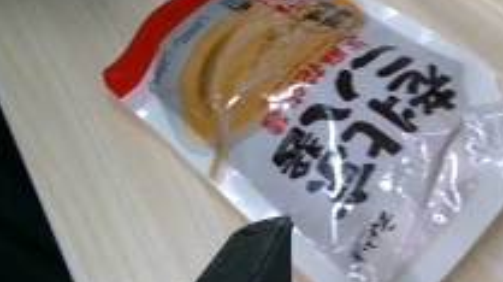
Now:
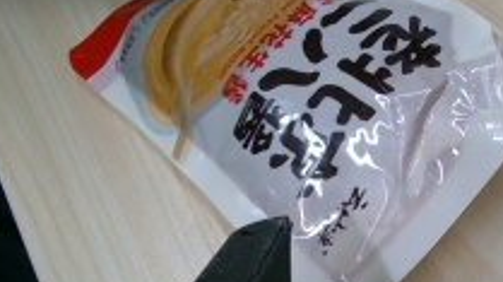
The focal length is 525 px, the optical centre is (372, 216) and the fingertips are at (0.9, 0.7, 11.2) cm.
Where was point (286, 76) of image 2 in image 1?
[322, 111]
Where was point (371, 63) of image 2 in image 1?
[398, 105]
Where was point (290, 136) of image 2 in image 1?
[325, 165]
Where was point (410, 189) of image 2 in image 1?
[432, 215]
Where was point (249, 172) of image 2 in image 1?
[285, 194]
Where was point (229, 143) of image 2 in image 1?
[266, 167]
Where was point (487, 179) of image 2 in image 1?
[498, 210]
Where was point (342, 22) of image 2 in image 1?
[370, 66]
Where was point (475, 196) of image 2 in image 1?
[488, 224]
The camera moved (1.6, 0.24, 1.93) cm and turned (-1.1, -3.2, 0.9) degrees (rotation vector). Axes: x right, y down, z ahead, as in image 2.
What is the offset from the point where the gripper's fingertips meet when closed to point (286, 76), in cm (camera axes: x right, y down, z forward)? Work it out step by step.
Same point in image 1: (322, 111)
Lens distortion: small
Corrected for the turn = (322, 111) rotated by (1.1, 3.2, -0.9) degrees = (350, 101)
Parallax in x = 350 - 286 = 64 px
Pixels from centre = 350 - 372 = -22 px
Depth = (focal length * move right - pixels from centre * move ahead) / parallax = (525 * 1.6 - (-22) * 1.93) / 64 = (840 - (-42.46)) / 64 = 882.46 / 64 = 13.8 cm
Right of the camera = (x - centre x) * depth / focal length = (286 - 372) * 13.8 / 525 = -2.3 cm
Down from the camera = (y - centre y) * depth / focal length = (76 - 216) * 13.8 / 525 = -3.7 cm
Offset = (right, down, depth) - fingertips = (-2.3, -3.7, 13.8) - (0.9, 0.7, 11.2) = (-3.2, -4.4, 2.6) cm
Between the fingers? no
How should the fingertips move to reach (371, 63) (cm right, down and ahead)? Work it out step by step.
Same point in image 1: (398, 105)
Lens distortion: small
Corrected for the turn = (398, 105) rotated by (1.1, 3.2, -0.9) degrees = (426, 93)
Parallax in x = 426 - 371 = 55 px
Pixels from centre = 426 - 372 = 54 px
Depth = (focal length * move right - pixels from centre * move ahead) / parallax = (525 * 1.6 - 54 * 1.93) / 55 = (840 - 104.22) / 55 = 735.78 / 55 = 13.4 cm
Right of the camera = (x - centre x) * depth / focal length = (371 - 372) * 13.4 / 525 = 0.0 cm
Down from the camera = (y - centre y) * depth / focal length = (63 - 216) * 13.4 / 525 = -3.9 cm
Offset = (right, down, depth) - fingertips = (0.0, -3.9, 13.4) - (0.9, 0.7, 11.2) = (-0.9, -4.6, 2.2) cm
Between the fingers? no
